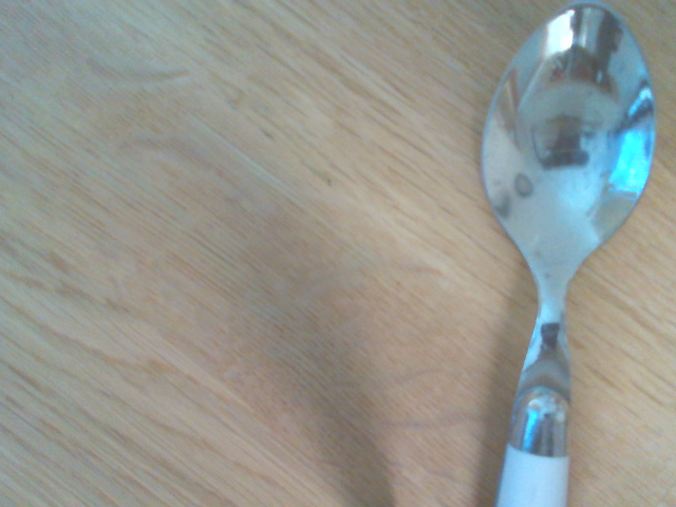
Operator: Depth estimate for point (412, 290), please. A rough figure will do.
Robot: 162mm
Operator: distance from camera to point (501, 154)? A rough figure will do.
Robot: 151mm
Operator: Camera-to-point (439, 348) range? A rough figure will do.
Robot: 163mm
Operator: Find the real distance, not the image one, between point (412, 290) and point (476, 270). A rough figure will do.
Robot: 17mm
Operator: How far is point (299, 99) from me, looking through this camera? A rough figure will do.
Robot: 158mm
Operator: what is distance of point (479, 80) to the camera
A rough figure will do.
Robot: 156mm
Operator: Give me the depth of point (326, 329). A rough figure will do.
Robot: 163mm
Operator: Report the depth value at point (476, 270). A rough figure will do.
Robot: 160mm
